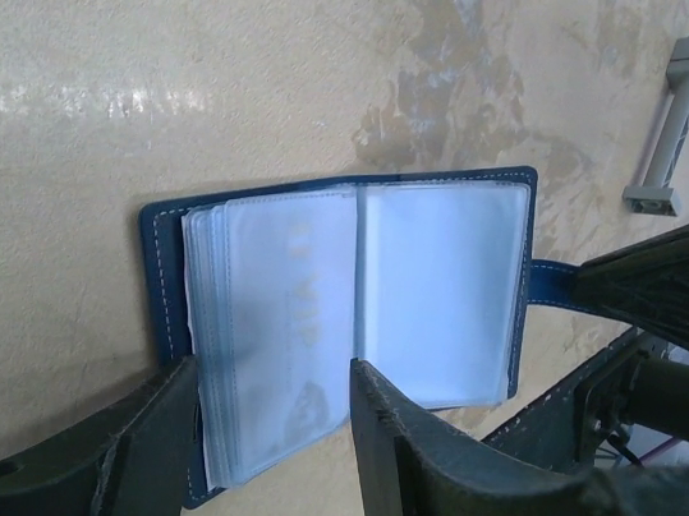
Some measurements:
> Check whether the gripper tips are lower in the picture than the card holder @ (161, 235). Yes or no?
yes
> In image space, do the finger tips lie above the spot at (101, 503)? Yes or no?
yes
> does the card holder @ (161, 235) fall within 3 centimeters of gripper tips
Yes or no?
no
